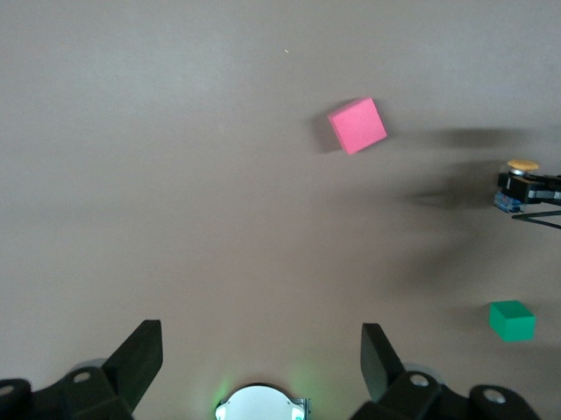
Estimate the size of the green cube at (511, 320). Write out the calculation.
True span ≈ 6.9 cm
Edges: (510, 301), (513, 341)
Span in pixels = √((513 - 510)² + (341 - 301)²) = 40 px
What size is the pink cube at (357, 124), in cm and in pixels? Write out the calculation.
True span ≈ 6.3 cm
Edges: (336, 135), (378, 115)
Span in pixels = √((378 - 336)² + (135 - 115)²) = 47 px
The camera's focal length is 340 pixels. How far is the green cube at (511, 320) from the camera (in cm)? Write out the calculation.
Distance = focal length × true span / span in pixels = 340 × 6.9 / 40 = 58.6 cm
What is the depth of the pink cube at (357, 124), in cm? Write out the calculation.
Distance = focal length × true span / span in pixels = 340 × 6.3 / 47 = 45.6 cm
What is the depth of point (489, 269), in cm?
61.0
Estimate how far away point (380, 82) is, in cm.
51.1
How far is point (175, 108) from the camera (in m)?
0.531
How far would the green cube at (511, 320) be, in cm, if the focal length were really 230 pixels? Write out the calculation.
Distance = focal length × true span / span in pixels = 230 × 6.9 / 40 = 39.7 cm
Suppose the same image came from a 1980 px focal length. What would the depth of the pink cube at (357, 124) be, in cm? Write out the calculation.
Distance = focal length × true span / span in pixels = 1980 × 6.3 / 47 = 265.4 cm
